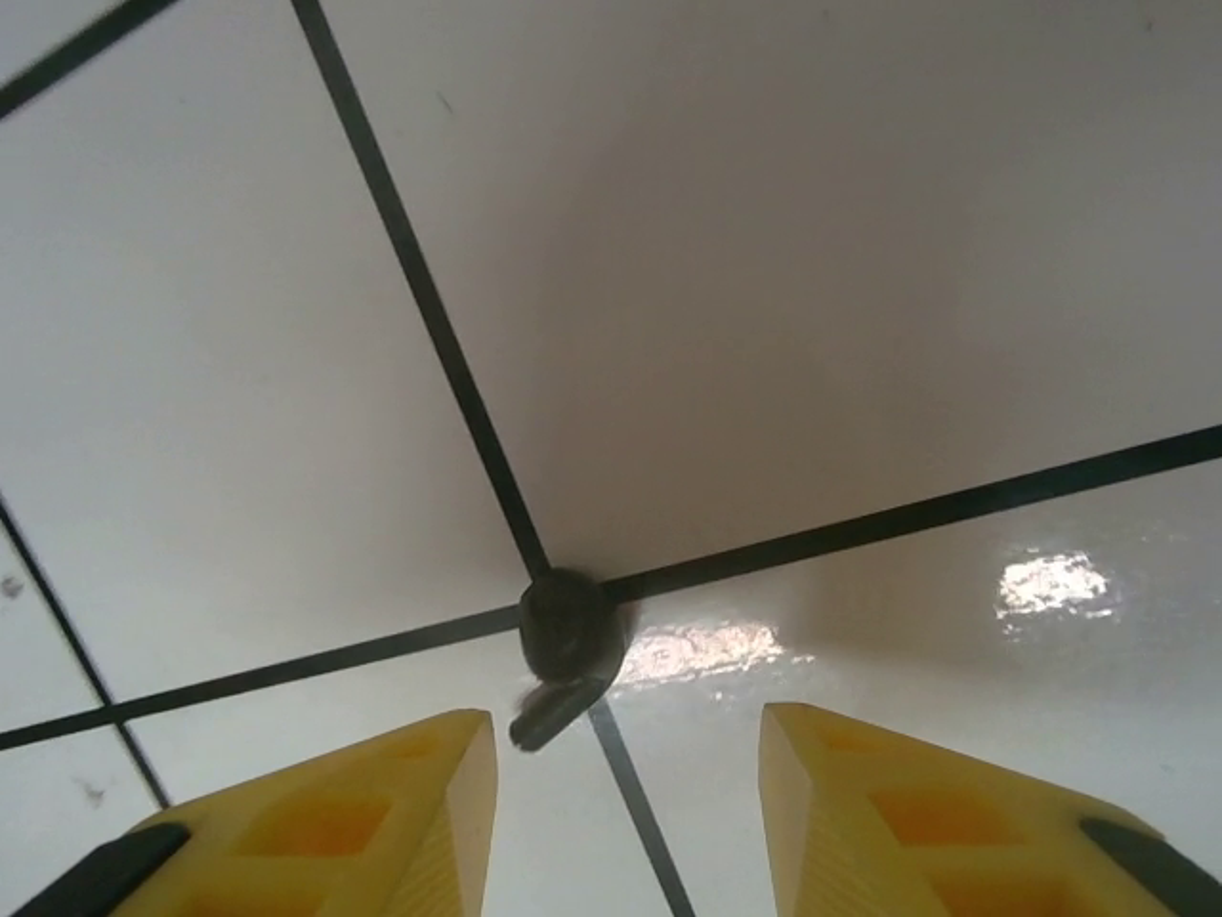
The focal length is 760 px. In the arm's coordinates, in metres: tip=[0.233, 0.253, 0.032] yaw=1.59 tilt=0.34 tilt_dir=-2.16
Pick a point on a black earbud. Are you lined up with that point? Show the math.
Black earbud: pixel (566, 640)
Where the gripper would land: (663, 663)
Gap right in the image ≈ -0.012 m
Gap up in the image ≈ 0.007 m
Image right, in the arm's axes = (cos(yaw), sin(yaw)) = (cos(1.59), sin(1.59)) = (-0.019, 1.000)
Image up, in the arm's axes = (-sin(yaw), cos(yaw)) = (-1.000, -0.019)
Move = gap right · image right + gap up · image up = -0.012 · (-0.019, 1.000) + 0.007 · (-1.000, -0.019) = (-0.007, -0.012) m
Goal = tip + move = (0.233, 0.253) + (-0.007, -0.012) = (0.226, 0.241) m
Distance to move = √((-0.007)² + (-0.012)²) = 0.014 m
Lined up (within 0.02 m)? 0.014 < 0.02, so yes
